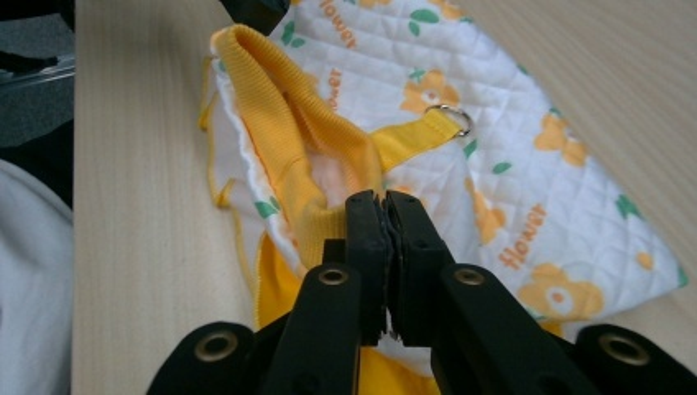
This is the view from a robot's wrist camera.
Could you tell me how far apart point (137, 112) and point (600, 152) really are (inches)?
10.6 inches

From where this photo was taken, how far away is point (620, 65) (inches)?
8.8 inches

Looking at this photo, what's the depth of point (686, 157) (inches)?
7.6 inches

